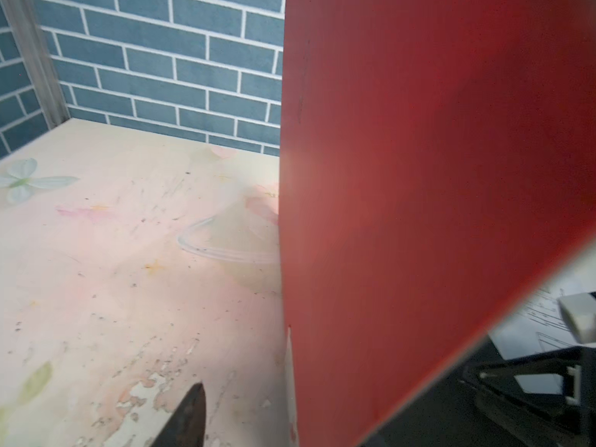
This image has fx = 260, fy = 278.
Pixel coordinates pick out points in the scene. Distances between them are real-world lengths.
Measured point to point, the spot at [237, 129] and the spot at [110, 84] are 24.1 cm apart.
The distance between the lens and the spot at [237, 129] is 53.3 cm.
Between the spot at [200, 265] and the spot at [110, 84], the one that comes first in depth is the spot at [200, 265].
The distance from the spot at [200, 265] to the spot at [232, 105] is 33.6 cm.
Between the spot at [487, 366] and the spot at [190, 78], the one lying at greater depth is the spot at [190, 78].
